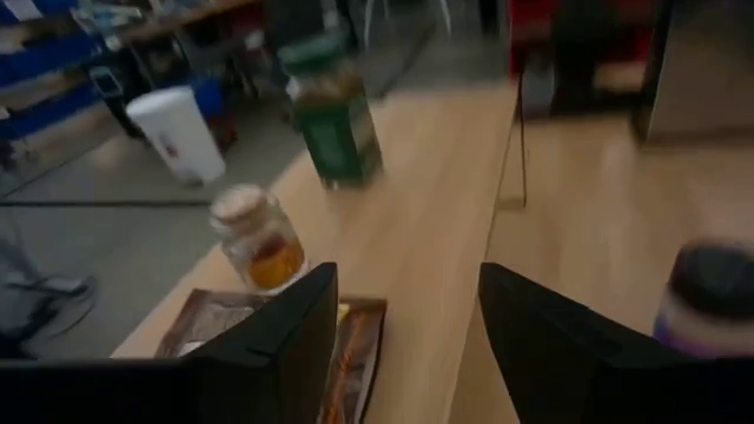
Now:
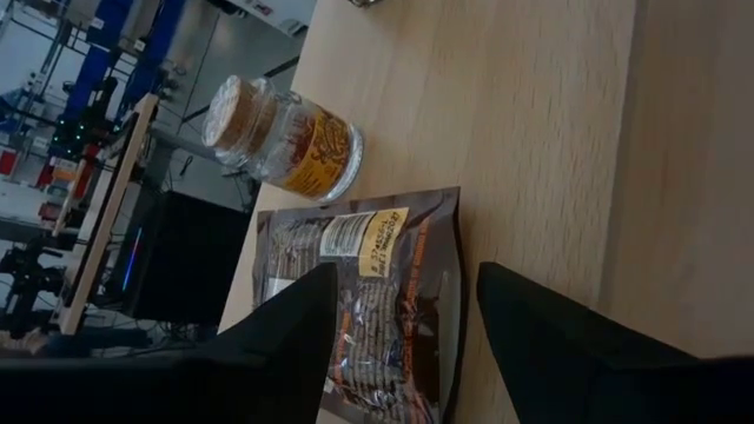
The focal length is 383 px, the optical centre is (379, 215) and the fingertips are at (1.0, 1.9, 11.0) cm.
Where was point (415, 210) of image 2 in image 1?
[356, 310]
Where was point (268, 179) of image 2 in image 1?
[232, 259]
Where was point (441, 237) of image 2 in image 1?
[371, 327]
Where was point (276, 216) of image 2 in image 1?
[212, 295]
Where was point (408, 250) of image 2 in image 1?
[349, 333]
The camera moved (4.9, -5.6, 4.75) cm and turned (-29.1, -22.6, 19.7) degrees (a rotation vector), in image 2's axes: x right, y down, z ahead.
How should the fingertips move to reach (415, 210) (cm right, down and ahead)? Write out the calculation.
Match in image 1: (356, 310)
Lens distortion: small
With the camera's turn undone = (356, 310) rotated by (29.1, 22.6, -19.7) degrees = (514, 86)
Parallax in y = 86 - 210 = -124 px
Pixels from centre = 86 - 215 = -129 px
Depth = (focal length * move down - pixels from centre * move ahead) / parallax = (383 * (-5.6) - (-129) * 4.75) / (-124) = (-2144.8 - (-612.75)) / (-124) = -1532.05 / (-124) = 12.4 cm
Right of the camera = (x - centre x) * depth / focal length = (415 - 379) * 12.4 / 383 = 1.2 cm
Down from the camera = (y - centre y) * depth / focal length = (210 - 215) * 12.4 / 383 = -0.2 cm
From the fingertips = (right, down, depth) - fingertips = (1.2, -0.2, 12.4) - (1.0, 1.9, 11.0) = (0.2, -2.1, 1.4) cm
Is that point where the fingertips would close? no
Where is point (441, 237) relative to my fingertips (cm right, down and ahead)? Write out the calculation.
Match in image 1: (371, 327)
Lens distortion: small
With the camera's turn undone = (371, 327) rotated by (29.1, 22.6, -19.7) degrees = (535, 98)
Parallax in y = 98 - 237 = -139 px
Pixels from centre = 98 - 215 = -117 px
Depth = (focal length * move down - pixels from centre * move ahead) / parallax = (383 * (-5.6) - (-117) * 4.75) / (-139) = (-2144.8 - (-555.75)) / (-139) = -1589.05 / (-139) = 11.4 cm
Right of the camera = (x - centre x) * depth / focal length = (441 - 379) * 11.4 / 383 = 1.8 cm
Down from the camera = (y - centre y) * depth / focal length = (237 - 215) * 11.4 / 383 = 0.7 cm
From the fingertips = (right, down, depth) - fingertips = (1.8, 0.7, 11.4) - (1.0, 1.9, 11.0) = (0.8, -1.2, 0.4) cm
Is that point where the fingertips would close? maybe
